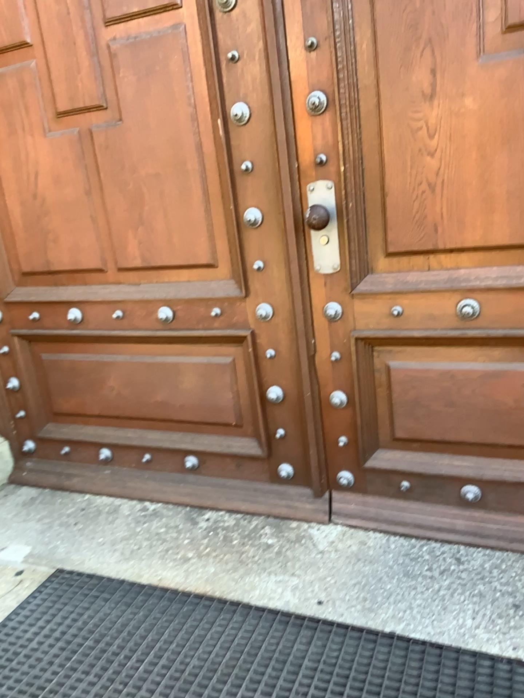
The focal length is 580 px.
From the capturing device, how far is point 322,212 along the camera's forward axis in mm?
1740

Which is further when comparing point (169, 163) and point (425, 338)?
point (169, 163)

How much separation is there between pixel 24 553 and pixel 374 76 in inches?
75.1

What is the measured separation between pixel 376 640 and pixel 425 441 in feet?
2.01

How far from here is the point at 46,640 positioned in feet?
5.38

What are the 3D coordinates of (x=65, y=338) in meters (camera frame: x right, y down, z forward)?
(-0.76, -0.01, 2.29)

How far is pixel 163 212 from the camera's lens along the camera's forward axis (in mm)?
1954

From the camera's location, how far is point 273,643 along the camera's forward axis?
1.54 m

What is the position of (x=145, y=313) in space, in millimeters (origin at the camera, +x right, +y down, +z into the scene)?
(-418, -100, 2104)

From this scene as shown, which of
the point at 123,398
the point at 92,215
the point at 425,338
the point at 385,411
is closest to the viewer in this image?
the point at 425,338

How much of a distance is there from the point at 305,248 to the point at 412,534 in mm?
978

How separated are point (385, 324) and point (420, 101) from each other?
63 centimetres

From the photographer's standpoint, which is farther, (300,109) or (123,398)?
(123,398)

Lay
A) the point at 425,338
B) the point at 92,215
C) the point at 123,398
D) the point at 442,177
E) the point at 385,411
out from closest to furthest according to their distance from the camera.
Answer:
the point at 442,177 < the point at 425,338 < the point at 385,411 < the point at 92,215 < the point at 123,398

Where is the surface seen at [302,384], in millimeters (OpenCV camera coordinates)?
(138, 142, 1916)

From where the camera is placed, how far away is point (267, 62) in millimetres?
1646

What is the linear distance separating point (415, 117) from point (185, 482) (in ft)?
4.91

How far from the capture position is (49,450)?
2.51 metres

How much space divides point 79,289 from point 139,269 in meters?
0.29

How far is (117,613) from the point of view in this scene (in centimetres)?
171

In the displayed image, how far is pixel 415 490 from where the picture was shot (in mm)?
1896

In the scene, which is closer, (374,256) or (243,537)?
(374,256)

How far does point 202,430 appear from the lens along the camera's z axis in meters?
2.17
